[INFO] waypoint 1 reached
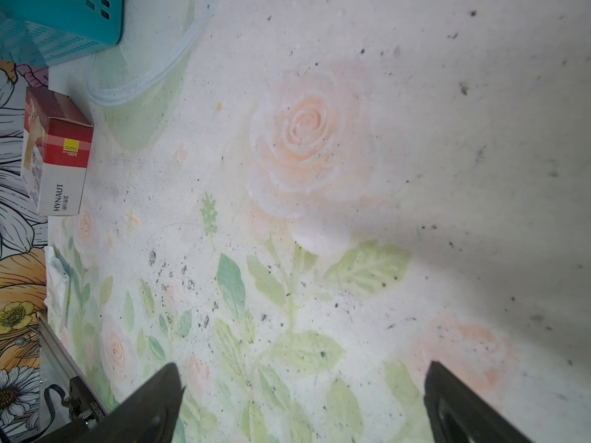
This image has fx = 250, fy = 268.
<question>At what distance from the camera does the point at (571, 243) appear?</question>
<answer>0.097 m from the camera.</answer>
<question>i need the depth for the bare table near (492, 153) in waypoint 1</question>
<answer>0.111 m.</answer>
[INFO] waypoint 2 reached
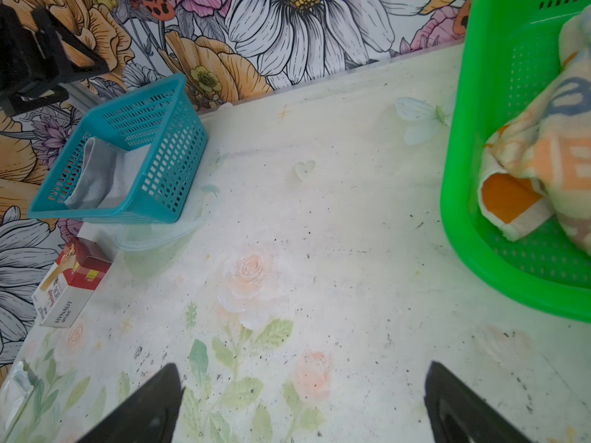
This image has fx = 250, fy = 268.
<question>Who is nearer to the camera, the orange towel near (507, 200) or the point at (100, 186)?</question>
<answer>I'd say the orange towel near (507, 200).</answer>
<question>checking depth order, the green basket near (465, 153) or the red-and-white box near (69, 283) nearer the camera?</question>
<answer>The green basket is nearer.</answer>
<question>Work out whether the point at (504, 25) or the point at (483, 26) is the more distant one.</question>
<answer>Farther: the point at (504, 25)</answer>
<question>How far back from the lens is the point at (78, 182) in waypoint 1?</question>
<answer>0.365 m, roughly.</answer>
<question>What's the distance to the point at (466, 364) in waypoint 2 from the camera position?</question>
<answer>I'd say 0.204 m.</answer>
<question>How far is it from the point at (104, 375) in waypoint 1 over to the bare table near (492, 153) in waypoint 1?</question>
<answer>Roughly 0.499 m.</answer>
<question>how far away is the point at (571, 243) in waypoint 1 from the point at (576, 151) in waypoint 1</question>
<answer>They're about 0.034 m apart.</answer>
